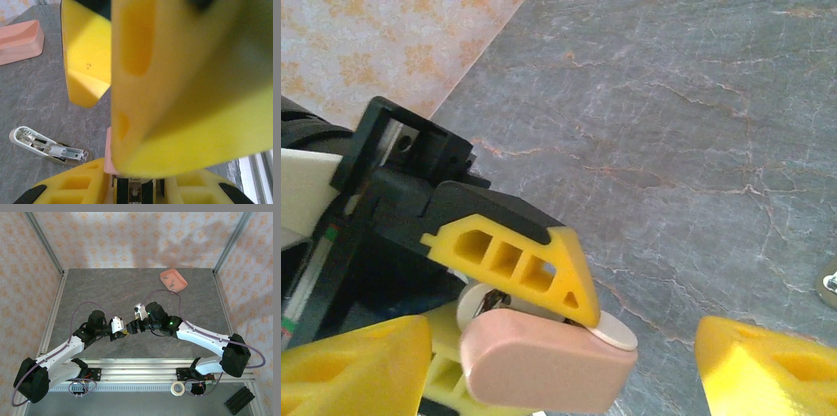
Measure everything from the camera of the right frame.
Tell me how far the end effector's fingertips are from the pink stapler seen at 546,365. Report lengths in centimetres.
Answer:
1.2 cm
